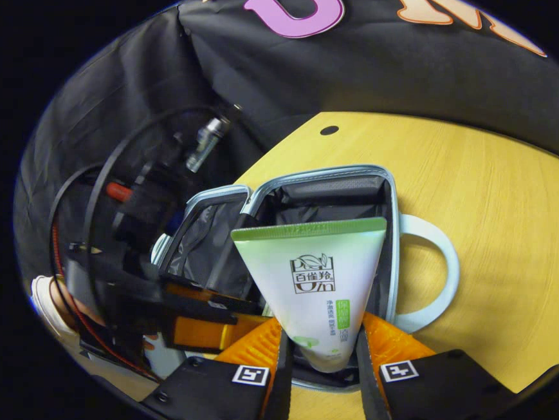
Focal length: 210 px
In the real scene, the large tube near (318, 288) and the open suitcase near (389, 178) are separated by 220 mm, point to point.
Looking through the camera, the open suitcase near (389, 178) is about 236 mm away.
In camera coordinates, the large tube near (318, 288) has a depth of 76 mm.
